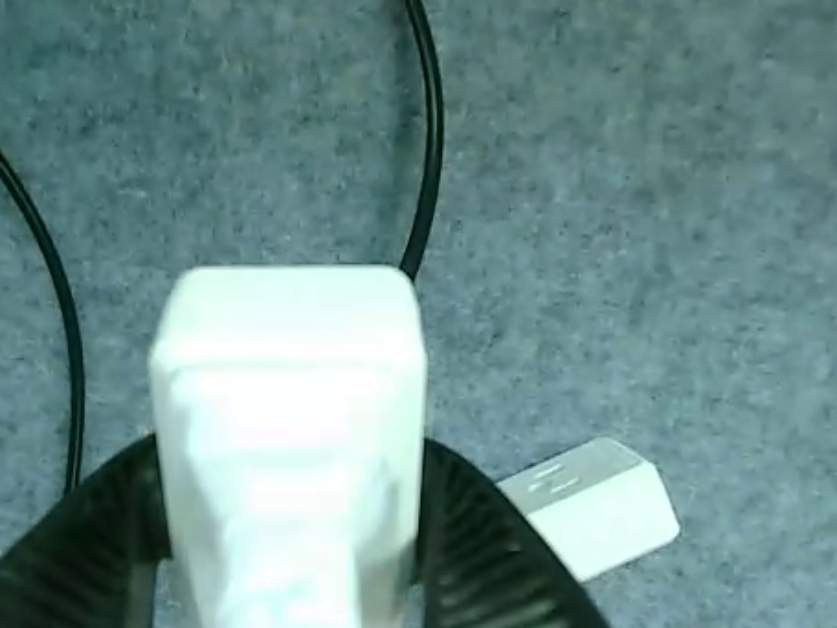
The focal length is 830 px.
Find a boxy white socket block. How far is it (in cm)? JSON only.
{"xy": [595, 500], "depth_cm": 19.5}
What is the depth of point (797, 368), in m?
0.22
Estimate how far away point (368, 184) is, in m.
0.21
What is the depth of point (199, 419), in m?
0.10
